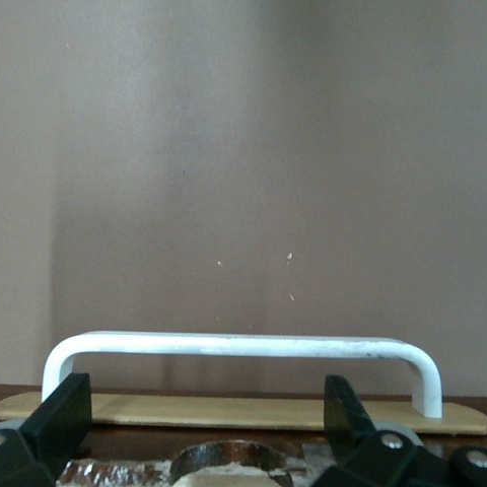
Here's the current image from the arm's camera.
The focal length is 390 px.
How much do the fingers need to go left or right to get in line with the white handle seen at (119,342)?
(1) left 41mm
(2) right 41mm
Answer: 1
